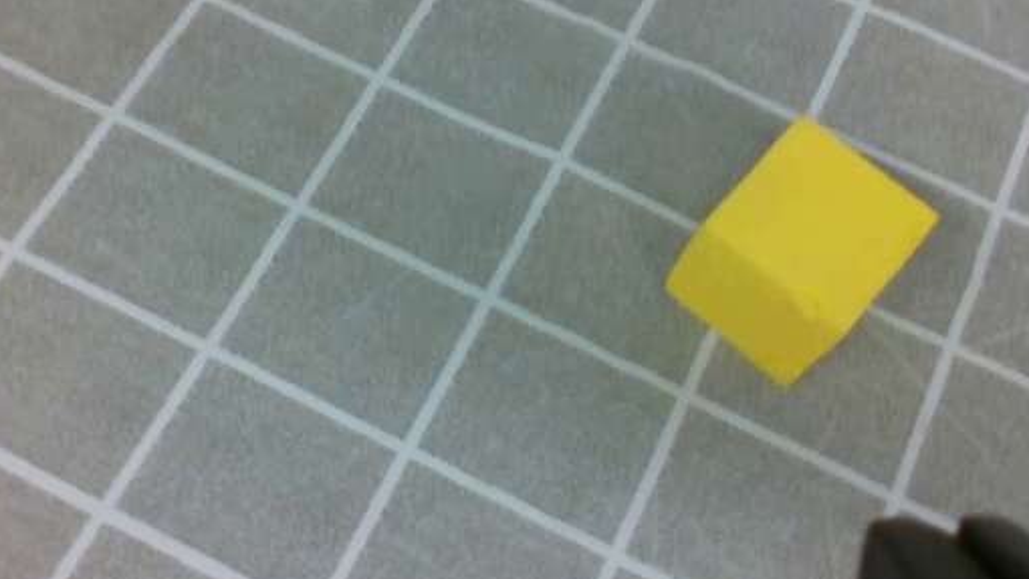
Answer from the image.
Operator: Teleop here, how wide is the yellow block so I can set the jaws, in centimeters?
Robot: 4.7
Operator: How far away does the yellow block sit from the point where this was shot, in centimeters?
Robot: 24.4
